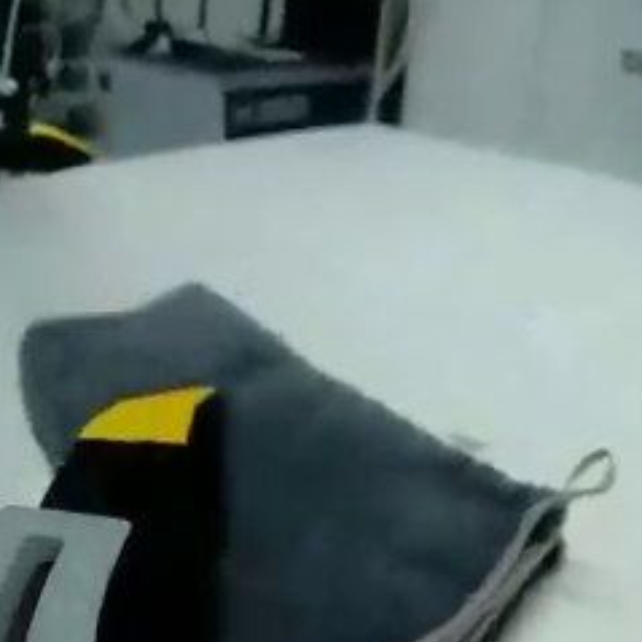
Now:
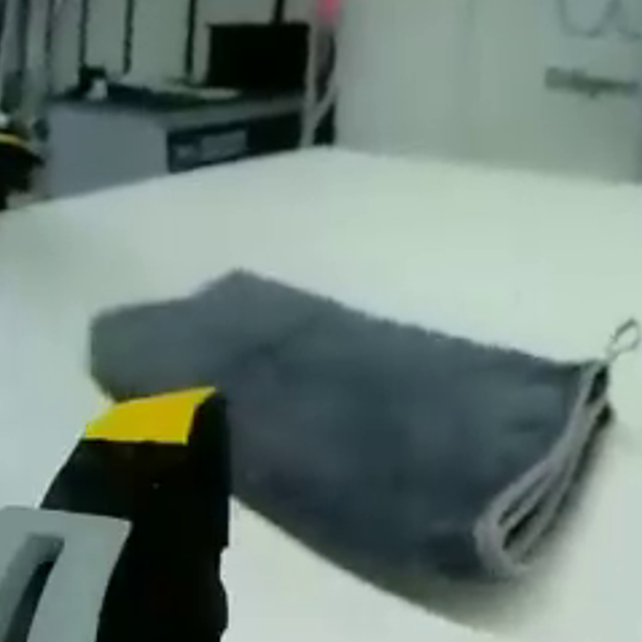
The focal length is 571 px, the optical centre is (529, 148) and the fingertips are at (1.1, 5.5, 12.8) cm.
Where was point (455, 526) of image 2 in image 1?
out of view
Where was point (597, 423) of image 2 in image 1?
[538, 568]
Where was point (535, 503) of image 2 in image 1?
out of view
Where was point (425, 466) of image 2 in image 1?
[302, 593]
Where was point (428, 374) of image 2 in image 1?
[349, 463]
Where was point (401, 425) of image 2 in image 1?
[290, 534]
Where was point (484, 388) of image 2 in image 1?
[406, 495]
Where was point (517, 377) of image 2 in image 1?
[449, 486]
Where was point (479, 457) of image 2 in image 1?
[363, 602]
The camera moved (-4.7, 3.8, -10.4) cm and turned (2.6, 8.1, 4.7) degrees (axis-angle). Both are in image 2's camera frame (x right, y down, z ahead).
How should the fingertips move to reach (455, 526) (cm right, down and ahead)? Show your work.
Same point in image 1: out of view, so can't triangulate
Estimated depth ~ 19.3 cm
Right of the camera ~ -3.0 cm
Down from the camera ~ 15.3 cm
Offset = (right, down, depth) - fingertips = (-3.0, 15.3, 19.3) - (1.1, 5.5, 12.8) = (-4.1, 9.8, 6.5) cm
Between the fingers? no
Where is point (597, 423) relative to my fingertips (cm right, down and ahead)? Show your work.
Same point in image 1: (538, 568)
Lens distortion: too large to triangulate
Estimated depth ~ 31.7 cm
Right of the camera ~ 4.1 cm
Down from the camera ~ 16.7 cm
Offset = (right, down, depth) - fingertips = (4.1, 16.7, 31.7) - (1.1, 5.5, 12.8) = (3.0, 11.2, 18.9) cm
Between the fingers? no
